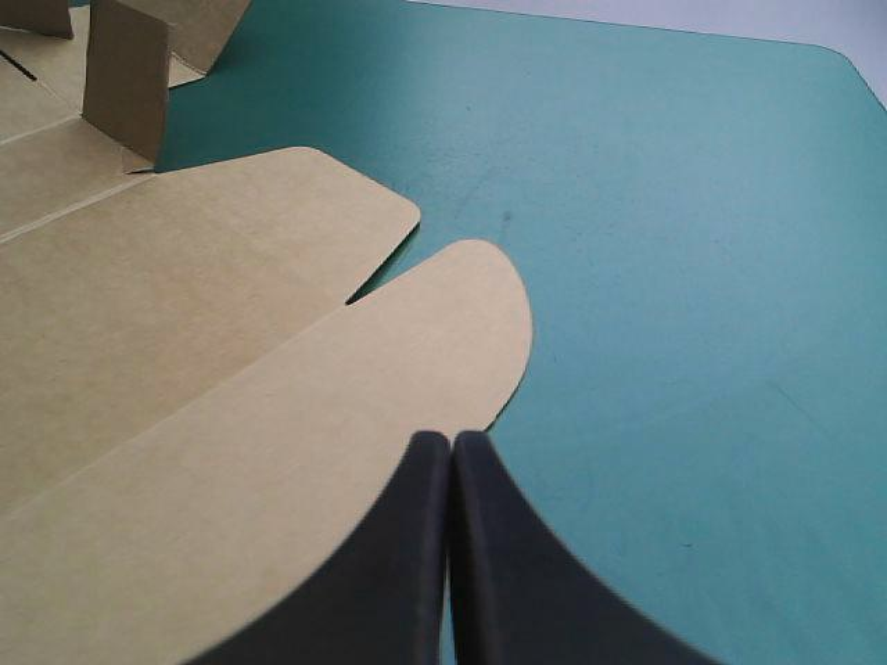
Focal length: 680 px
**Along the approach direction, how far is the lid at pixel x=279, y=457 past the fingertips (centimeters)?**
11.5 cm.

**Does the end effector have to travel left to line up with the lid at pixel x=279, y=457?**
Yes.

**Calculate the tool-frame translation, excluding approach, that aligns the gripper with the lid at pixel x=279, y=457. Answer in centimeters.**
Left: 6.2 cm; down: 7.2 cm.

